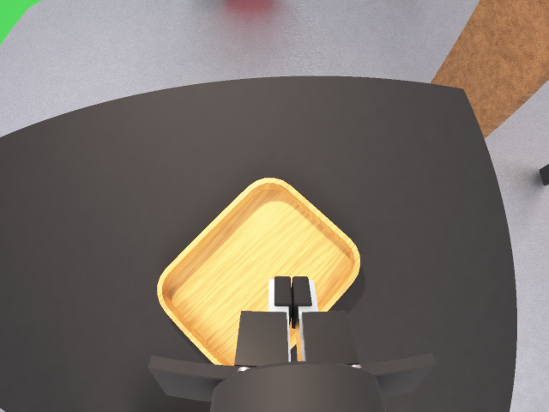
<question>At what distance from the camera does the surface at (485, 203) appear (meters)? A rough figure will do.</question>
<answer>~0.30 meters</answer>
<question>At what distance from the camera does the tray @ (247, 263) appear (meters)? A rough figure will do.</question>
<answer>~0.28 meters</answer>
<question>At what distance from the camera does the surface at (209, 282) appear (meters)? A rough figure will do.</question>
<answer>~0.28 meters</answer>
